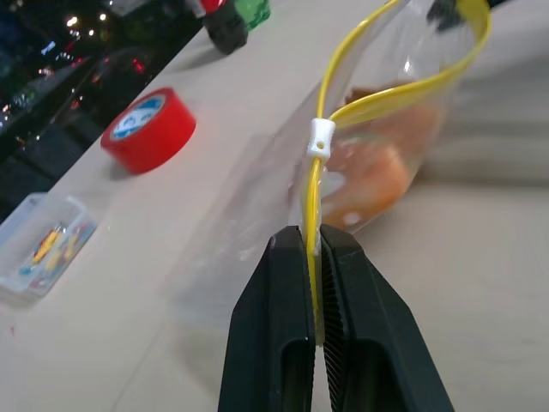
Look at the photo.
Q1. What's the camera's distance to the point at (103,219) (inches)?
A1. roughly 14.9 inches

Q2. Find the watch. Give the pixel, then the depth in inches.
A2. no watch visible

Q3. Please tell me the depth of the yellow seal strip seen at (312,197) as seen from the camera. [inches]
A3. roughly 3.5 inches

